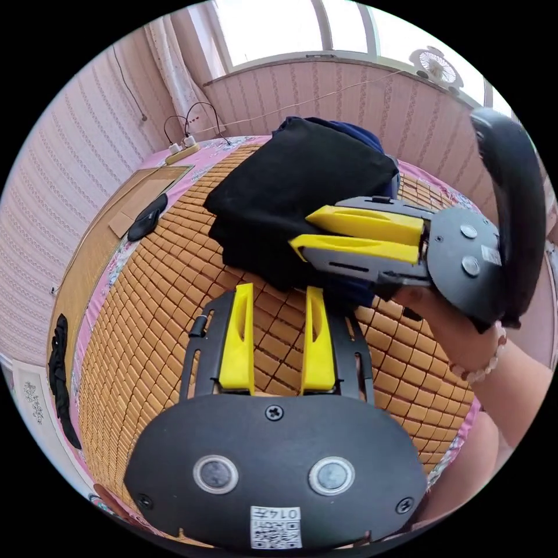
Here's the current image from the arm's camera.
Measured from the camera, point [252, 276] is 29.9 centimeters away.
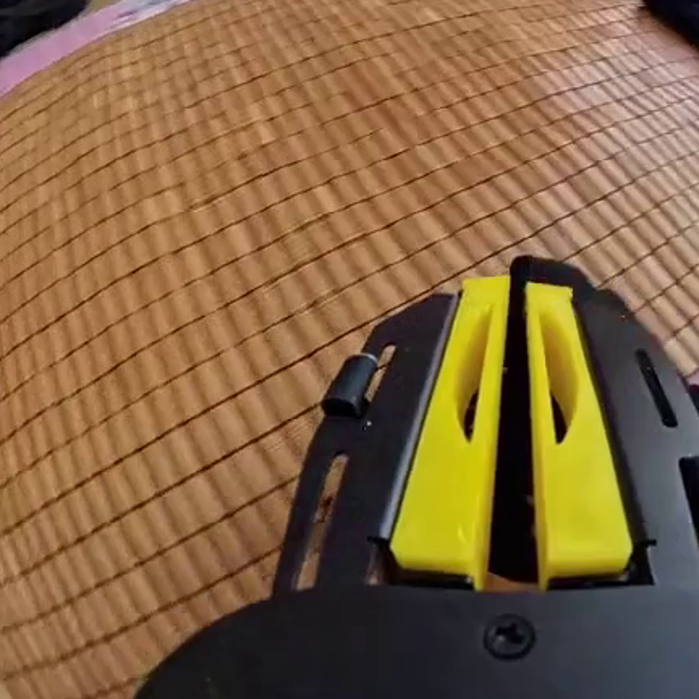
Measured from the camera, point [313, 123] is 54.8 centimeters away.
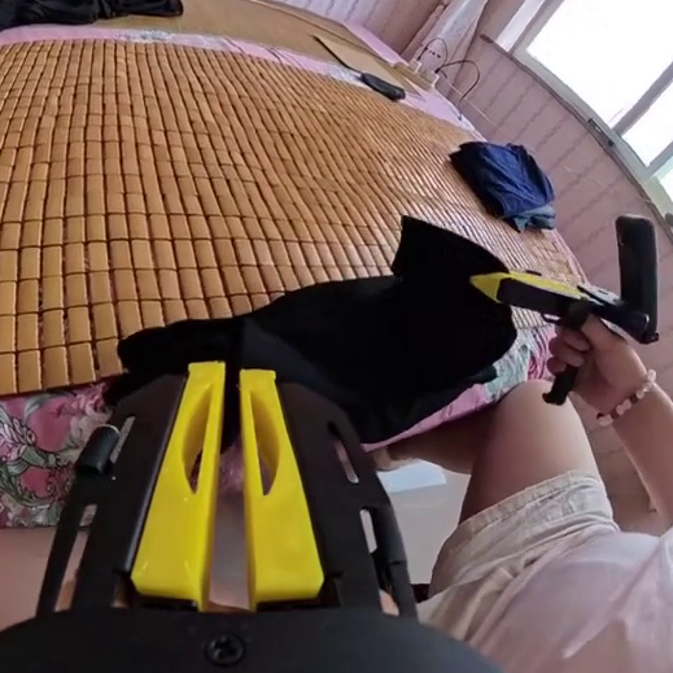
Measured from the camera, point [267, 99] is 75.8 centimeters away.
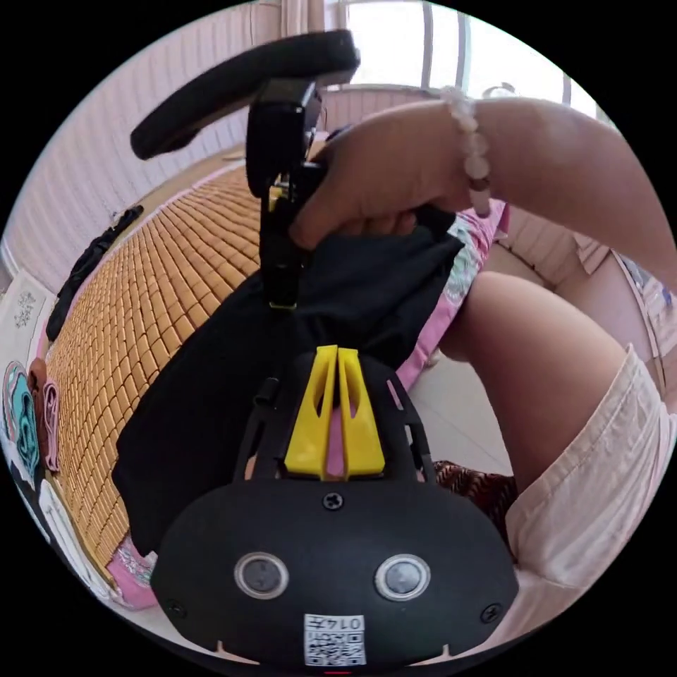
Measured from the camera, point [438, 322] is 26.5 centimeters away.
